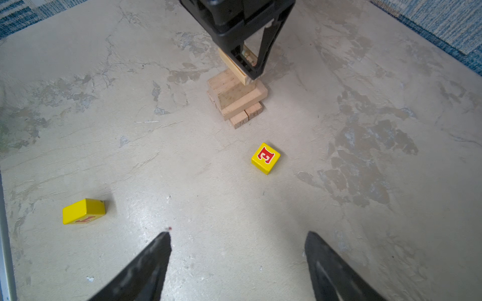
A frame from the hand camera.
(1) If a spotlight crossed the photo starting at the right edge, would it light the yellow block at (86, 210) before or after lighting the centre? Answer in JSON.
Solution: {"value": "after"}
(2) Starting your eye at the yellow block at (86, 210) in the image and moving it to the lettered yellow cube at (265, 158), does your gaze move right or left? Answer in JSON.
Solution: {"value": "right"}
